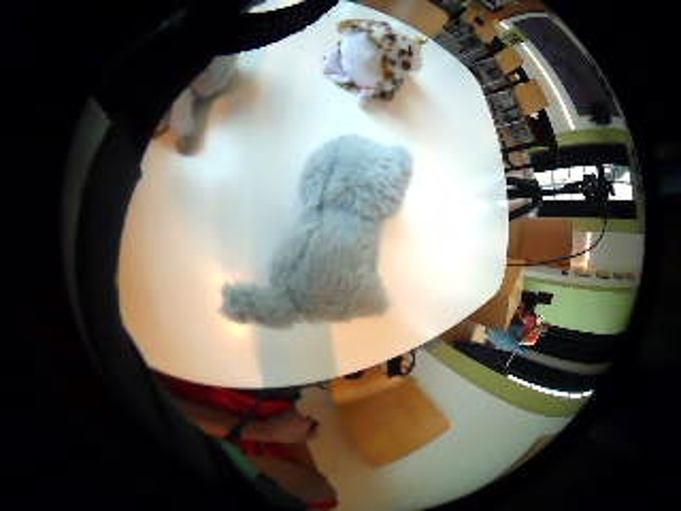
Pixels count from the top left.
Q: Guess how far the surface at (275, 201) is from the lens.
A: 0.146m.
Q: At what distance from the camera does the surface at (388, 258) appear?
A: 0.193m.
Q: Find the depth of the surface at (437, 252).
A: 0.222m.
